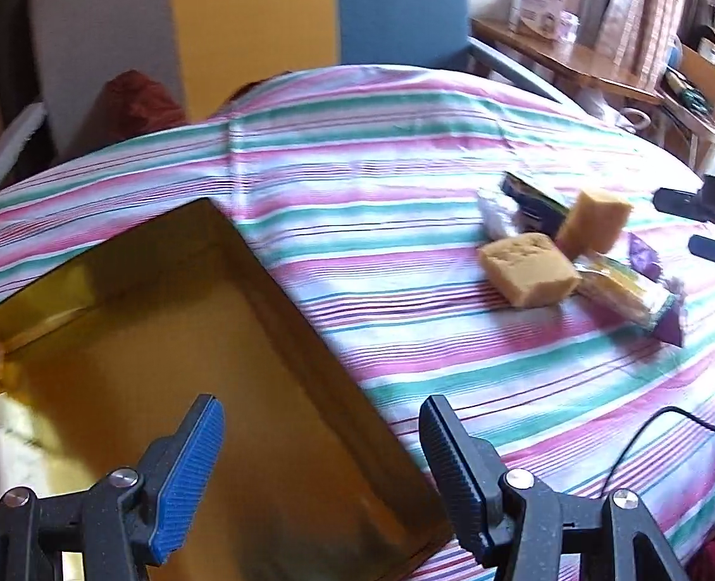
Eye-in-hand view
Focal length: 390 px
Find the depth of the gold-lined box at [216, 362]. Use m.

approx. 0.247 m

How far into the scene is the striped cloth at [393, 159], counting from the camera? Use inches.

approx. 16.6 in

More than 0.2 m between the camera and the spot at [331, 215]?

yes

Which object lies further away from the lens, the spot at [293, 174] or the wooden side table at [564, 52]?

the wooden side table at [564, 52]

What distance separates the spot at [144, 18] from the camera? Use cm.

approx. 63.2 cm

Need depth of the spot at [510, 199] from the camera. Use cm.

approx. 33.2 cm

